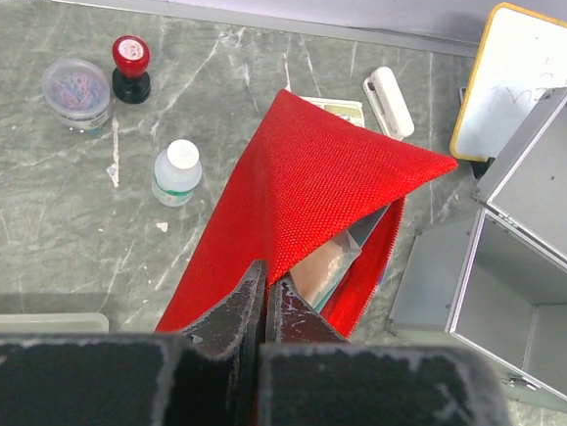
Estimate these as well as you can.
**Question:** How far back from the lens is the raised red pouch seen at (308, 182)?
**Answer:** Maybe 5.8 in.

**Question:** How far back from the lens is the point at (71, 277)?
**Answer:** Maybe 15.1 in.

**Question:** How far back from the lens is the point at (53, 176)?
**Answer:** Maybe 15.8 in.

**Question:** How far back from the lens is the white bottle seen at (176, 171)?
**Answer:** Maybe 14.1 in.

